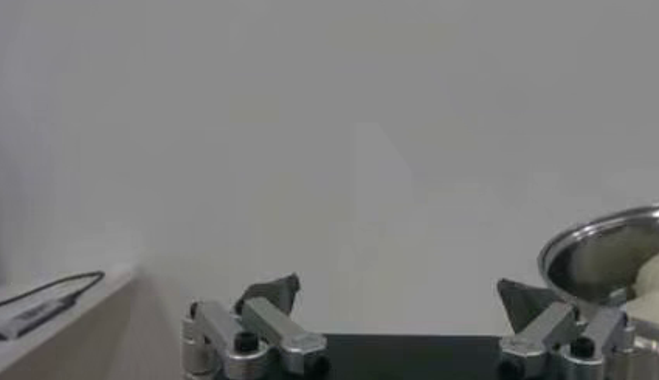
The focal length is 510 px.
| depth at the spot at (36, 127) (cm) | 72.6 |
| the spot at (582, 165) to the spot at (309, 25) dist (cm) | 40.1 |
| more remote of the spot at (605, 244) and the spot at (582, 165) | spot at (582, 165) |
